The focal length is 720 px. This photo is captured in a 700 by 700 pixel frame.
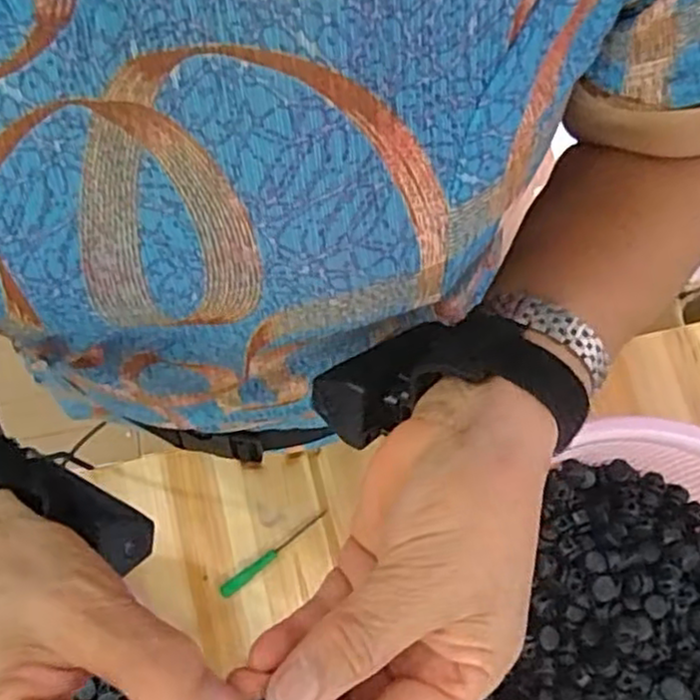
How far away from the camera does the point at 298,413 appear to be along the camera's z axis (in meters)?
0.389

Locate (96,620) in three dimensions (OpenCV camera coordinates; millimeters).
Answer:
(-74, 79, 211)

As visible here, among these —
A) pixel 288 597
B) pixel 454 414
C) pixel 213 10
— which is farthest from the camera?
pixel 288 597

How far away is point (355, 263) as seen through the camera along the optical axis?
0.764 ft

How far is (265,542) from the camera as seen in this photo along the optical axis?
553 millimetres

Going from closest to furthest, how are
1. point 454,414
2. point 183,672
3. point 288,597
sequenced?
point 183,672 → point 454,414 → point 288,597

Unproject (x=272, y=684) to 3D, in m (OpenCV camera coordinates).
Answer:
(-0.024, 0.102, 0.220)

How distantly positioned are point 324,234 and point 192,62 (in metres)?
0.064

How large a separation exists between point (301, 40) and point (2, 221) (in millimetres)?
110

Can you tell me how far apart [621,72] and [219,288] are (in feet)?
0.502

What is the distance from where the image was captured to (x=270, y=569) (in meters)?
0.550

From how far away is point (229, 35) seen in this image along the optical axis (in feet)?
0.590

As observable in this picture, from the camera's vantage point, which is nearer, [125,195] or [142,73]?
[142,73]

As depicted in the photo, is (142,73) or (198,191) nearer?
(142,73)

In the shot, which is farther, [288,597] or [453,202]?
[288,597]

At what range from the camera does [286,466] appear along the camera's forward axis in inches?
22.36

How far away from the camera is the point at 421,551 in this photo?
0.741 ft

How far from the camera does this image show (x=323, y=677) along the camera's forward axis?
0.218 metres

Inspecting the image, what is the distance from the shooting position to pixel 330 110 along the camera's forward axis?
196 mm

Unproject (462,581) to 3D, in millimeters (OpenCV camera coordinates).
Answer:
(35, 72, 223)

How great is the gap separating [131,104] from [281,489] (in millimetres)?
409

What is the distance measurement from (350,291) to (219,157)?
63 millimetres
